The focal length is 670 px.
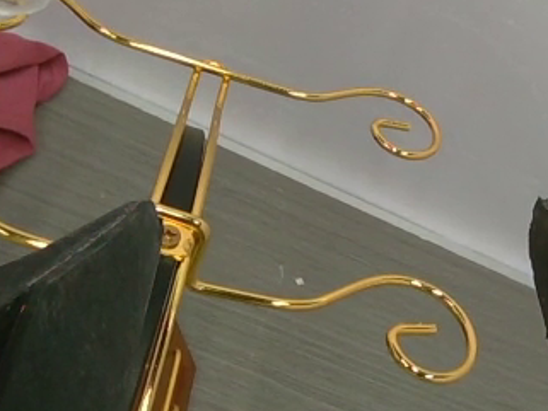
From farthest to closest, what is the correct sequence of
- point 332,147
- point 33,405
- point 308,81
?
1. point 332,147
2. point 308,81
3. point 33,405

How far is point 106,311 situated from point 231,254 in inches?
17.88

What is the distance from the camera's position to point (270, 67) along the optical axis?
60.0 centimetres

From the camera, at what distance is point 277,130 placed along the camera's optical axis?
2.140ft

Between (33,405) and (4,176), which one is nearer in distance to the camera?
(33,405)

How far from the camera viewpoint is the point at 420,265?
0.640 m

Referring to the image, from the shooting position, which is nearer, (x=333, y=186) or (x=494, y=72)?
(x=494, y=72)

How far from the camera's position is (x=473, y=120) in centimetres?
57.9

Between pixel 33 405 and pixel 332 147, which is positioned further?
pixel 332 147

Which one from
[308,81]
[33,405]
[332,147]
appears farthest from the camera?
[332,147]

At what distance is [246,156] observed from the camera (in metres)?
0.650

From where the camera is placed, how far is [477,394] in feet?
1.891

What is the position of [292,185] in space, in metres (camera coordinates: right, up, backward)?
(0.019, 0.020, -0.648)

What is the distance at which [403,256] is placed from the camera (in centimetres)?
63.9

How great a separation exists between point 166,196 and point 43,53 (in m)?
0.431

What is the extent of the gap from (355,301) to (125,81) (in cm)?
30.0

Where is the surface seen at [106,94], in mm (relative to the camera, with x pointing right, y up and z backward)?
(-154, 104, -637)

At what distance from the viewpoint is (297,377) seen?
1.749ft

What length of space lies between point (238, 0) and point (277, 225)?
20.1 centimetres

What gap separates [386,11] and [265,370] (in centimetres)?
29.8

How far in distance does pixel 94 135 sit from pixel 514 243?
0.421 metres

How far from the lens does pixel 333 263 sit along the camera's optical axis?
1.997ft

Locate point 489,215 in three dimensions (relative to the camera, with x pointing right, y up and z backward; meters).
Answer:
(0.215, -0.010, -0.655)
